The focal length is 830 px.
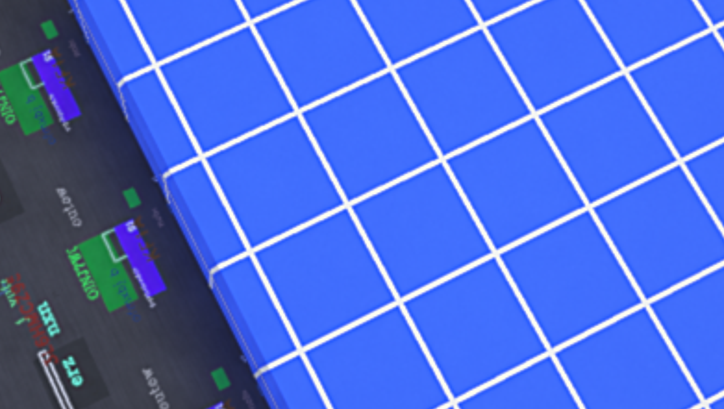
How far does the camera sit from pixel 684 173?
0.234m

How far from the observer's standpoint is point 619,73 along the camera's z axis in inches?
9.40

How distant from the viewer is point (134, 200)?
0.872 m

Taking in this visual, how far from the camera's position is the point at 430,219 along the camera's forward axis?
0.219 metres

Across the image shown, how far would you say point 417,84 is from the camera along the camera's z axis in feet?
0.748

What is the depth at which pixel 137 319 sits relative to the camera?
33.08 inches
